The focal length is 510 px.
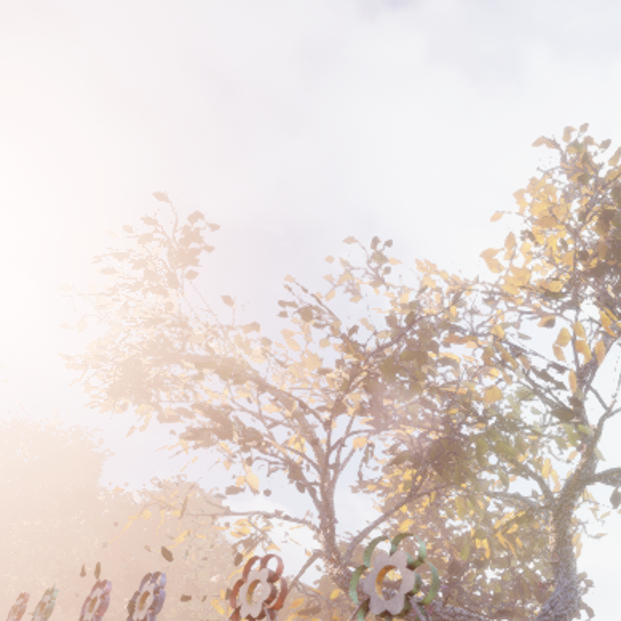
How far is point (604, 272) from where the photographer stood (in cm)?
2512

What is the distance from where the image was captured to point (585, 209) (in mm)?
24513

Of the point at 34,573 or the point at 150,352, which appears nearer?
the point at 150,352

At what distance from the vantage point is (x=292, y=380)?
24770mm

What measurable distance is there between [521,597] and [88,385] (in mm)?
35638

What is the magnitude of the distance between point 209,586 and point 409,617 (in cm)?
4690

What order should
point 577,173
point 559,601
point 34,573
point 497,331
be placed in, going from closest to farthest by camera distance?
point 559,601 → point 577,173 → point 497,331 → point 34,573

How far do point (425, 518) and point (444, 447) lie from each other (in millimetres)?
30408

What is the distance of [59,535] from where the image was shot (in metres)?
64.6

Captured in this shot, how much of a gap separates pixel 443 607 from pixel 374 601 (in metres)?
15.9

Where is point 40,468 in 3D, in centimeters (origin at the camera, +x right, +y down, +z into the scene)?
(-3849, 2281, 7017)

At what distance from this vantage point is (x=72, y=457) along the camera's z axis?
74.1m

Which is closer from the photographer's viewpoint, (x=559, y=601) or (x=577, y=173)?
(x=559, y=601)

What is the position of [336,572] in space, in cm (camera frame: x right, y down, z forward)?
(108, 1112, 2026)

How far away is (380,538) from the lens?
5.88 meters

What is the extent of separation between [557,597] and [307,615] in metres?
14.4

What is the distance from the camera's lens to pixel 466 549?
2255 cm

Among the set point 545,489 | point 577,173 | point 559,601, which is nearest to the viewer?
point 559,601

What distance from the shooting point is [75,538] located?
67299 mm

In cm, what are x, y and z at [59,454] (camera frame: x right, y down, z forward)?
(-3702, 2151, 7295)

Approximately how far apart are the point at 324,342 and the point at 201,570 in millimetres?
53585

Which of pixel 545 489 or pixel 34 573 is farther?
pixel 34 573

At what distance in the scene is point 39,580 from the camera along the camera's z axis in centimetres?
6482
